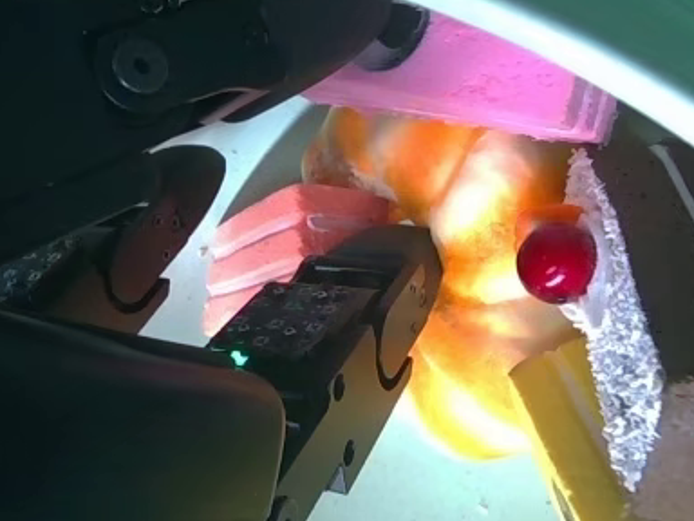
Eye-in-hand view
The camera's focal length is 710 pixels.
**Distance of pixel (309, 22) from the lens in millimeters? Just the number.**
95

**Distance of pixel (626, 228) from the lens in millimeters? Just the number.**
115

**Distance of pixel (691, 284) from the lens in millimeters? Just the number.**
104

**Distance of pixel (599, 487) from the lens in millimeters? Just the number.**
124

